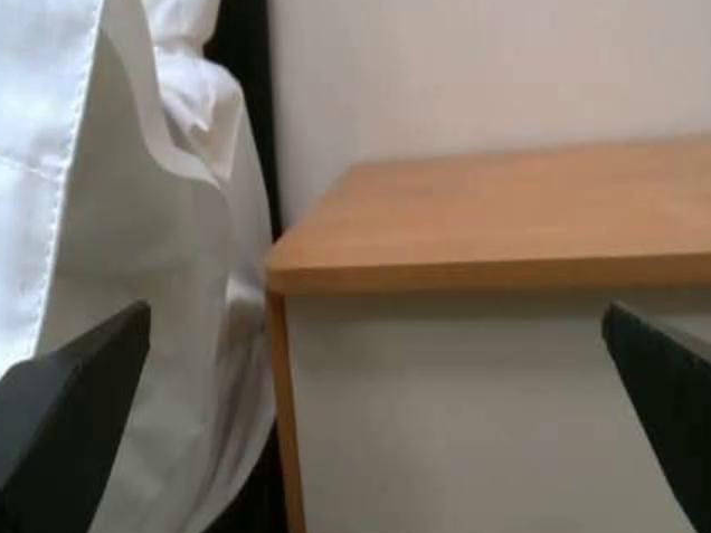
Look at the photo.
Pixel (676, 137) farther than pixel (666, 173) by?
13.3 cm
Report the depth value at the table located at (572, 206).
39.7 cm
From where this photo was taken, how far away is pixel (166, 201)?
18.2 cm
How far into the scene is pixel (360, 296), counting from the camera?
34.5 cm
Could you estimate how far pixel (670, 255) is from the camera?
29.5 cm
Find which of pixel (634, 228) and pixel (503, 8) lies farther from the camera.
pixel (503, 8)
